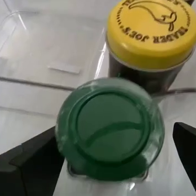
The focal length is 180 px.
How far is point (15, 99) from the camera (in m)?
0.199
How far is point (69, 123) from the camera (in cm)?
7.4
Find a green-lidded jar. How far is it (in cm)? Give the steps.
Location: (109, 128)
Opposite edges: (55, 128), (164, 130)
Apparent size = √((164 − 55)² + (130 − 128)²) = 109 px
Real size ≈ 4.6 cm
Depth = focal length × real size ÷ apparent size = 180 × 4.6 ÷ 109 = 7.6 cm
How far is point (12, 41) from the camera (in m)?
0.235
